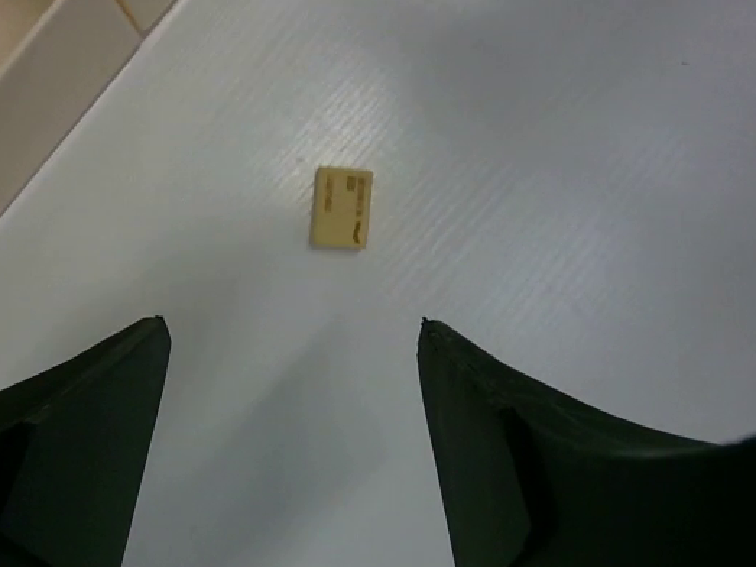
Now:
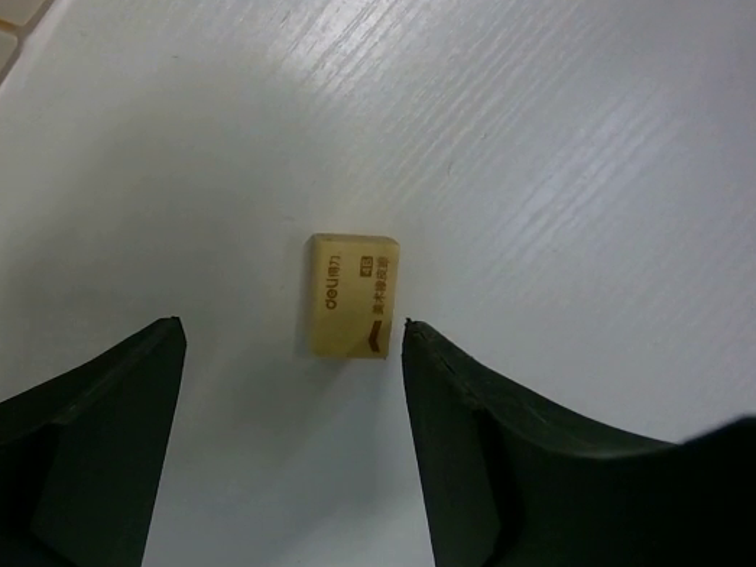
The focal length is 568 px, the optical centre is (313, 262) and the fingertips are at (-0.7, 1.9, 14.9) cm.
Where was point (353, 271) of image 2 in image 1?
[342, 186]
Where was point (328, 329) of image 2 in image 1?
[325, 226]
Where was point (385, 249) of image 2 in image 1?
[362, 174]
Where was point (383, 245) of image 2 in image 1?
[361, 172]
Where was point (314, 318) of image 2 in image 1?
[316, 220]
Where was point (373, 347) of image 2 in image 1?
[355, 240]
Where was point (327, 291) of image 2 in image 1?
[325, 200]
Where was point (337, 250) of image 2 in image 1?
[331, 173]
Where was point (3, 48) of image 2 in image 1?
[132, 41]
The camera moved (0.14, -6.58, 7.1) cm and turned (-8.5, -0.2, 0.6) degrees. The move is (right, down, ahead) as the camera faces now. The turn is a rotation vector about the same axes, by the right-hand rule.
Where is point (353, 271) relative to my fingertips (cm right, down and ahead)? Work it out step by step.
Match in image 1: (342, 186)
Lens distortion: small
Without the rotation = (342, 186) rotated by (8.5, 0.2, -0.6) degrees = (344, 97)
Disparity in y = 97 - 271 = -174 px
Pixels from centre = 97 - 262 = -165 px
Depth = (focal length × move down - pixels from centre × move ahead) / disparity = (568 × (-6.58) - (-165) × 7.1) / (-174) = (-3737.44 - (-1171.5)) / (-174) = -2565.94 / (-174) = 14.7 cm
Right of the camera = (x - centre x) × depth / focal length = (353 - 313) × 14.7 / 568 = 1.0 cm
Down from the camera = (y - centre y) × depth / focal length = (271 - 262) × 14.7 / 568 = 0.2 cm
Offset = (right, down, depth) - fingertips = (1.0, 0.2, 14.7) - (-0.7, 1.9, 14.9) = (1.7, -1.7, -0.2) cm
Between the fingers? maybe
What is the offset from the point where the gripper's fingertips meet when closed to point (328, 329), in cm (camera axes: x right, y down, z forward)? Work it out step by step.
Match in image 1: (325, 226)
Lens distortion: small
Without the rotation = (325, 226) rotated by (8.5, 0.2, -0.6) degrees = (326, 140)
Disparity in y = 140 - 329 = -189 px
Pixels from centre = 140 - 262 = -122 px
Depth = (focal length × move down - pixels from centre × move ahead) / disparity = (568 × (-6.58) - (-122) × 7.1) / (-189) = (-3737.44 - (-866.2)) / (-189) = -2871.24 / (-189) = 15.2 cm
Right of the camera = (x - centre x) × depth / focal length = (328 - 313) × 15.2 / 568 = 0.4 cm
Down from the camera = (y - centre y) × depth / focal length = (329 - 262) × 15.2 / 568 = 1.8 cm
Offset = (right, down, depth) - fingertips = (0.4, 1.8, 15.2) - (-0.7, 1.9, 14.9) = (1.1, -0.1, 0.3) cm
Between the fingers? yes
